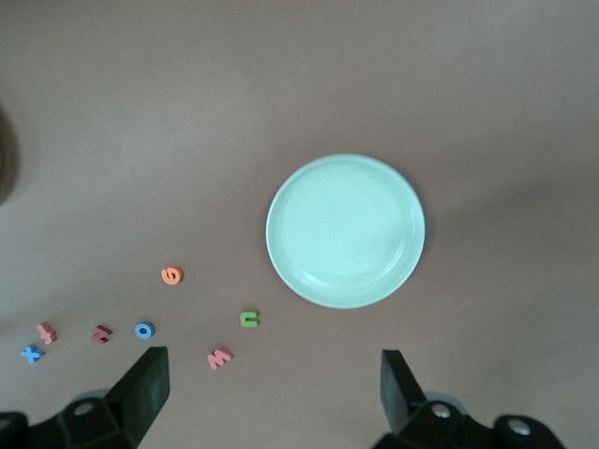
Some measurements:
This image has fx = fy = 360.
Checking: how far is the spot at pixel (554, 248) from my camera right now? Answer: Roughly 46.4 cm.
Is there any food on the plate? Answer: No, the plate is empty.
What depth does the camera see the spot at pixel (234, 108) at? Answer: Roughly 45.1 cm.
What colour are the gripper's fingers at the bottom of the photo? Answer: Black
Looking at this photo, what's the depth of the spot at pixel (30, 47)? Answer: Roughly 45.0 cm.
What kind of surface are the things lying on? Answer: A plain, smooth greyish-brown surface
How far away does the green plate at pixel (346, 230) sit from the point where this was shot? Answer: Roughly 47.4 cm.
